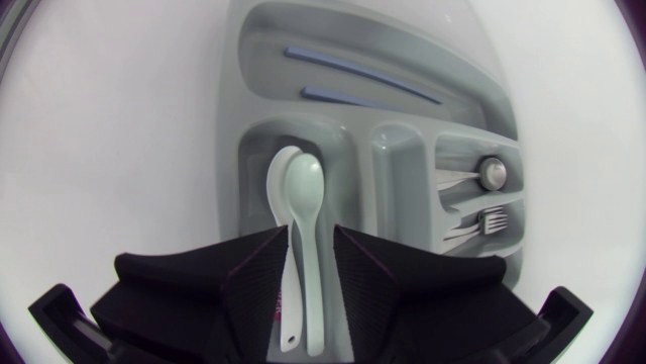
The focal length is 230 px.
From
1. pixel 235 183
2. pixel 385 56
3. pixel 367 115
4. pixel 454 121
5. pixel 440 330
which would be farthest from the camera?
pixel 454 121

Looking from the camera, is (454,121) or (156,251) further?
(454,121)

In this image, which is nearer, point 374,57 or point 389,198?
point 389,198

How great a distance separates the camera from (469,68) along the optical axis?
7.25 inches

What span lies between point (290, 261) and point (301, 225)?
0.021 m

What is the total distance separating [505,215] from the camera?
229 millimetres

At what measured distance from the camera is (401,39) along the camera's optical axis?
0.151 meters

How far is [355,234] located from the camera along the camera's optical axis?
8.8 cm

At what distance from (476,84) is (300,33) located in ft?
0.741

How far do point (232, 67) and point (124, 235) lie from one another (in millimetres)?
109

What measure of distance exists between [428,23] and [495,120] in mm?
170

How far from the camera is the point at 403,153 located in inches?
5.51

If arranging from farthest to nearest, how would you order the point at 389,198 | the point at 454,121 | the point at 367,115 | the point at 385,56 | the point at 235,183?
1. the point at 454,121
2. the point at 385,56
3. the point at 389,198
4. the point at 367,115
5. the point at 235,183

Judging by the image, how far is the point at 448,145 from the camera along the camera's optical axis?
0.174m

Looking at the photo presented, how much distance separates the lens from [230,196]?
0.300 feet

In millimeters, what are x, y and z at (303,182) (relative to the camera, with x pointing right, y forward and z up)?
(-6, 122, -6)

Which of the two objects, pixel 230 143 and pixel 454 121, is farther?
pixel 454 121

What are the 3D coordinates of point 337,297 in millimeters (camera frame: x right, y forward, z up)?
(14, 121, -75)

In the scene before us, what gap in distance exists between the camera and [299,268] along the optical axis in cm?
12.4

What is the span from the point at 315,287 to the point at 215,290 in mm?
98

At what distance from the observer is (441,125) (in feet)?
0.449

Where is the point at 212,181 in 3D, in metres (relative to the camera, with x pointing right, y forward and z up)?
(-0.056, 0.119, -0.006)

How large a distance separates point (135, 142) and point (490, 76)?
0.341 metres
